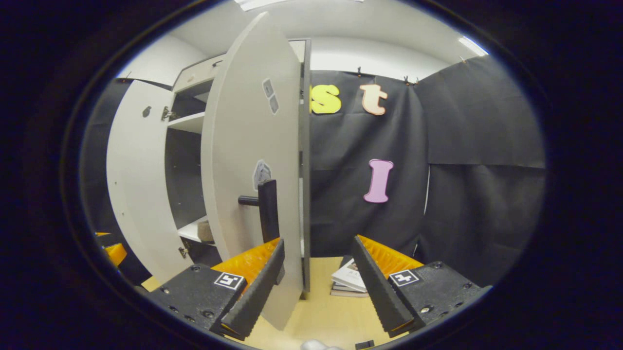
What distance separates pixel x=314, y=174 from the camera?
0.91 m
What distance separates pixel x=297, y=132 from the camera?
0.34 m
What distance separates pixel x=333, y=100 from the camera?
0.89 m
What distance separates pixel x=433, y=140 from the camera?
0.74 m
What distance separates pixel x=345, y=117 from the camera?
0.90 m
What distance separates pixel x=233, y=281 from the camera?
0.06 m
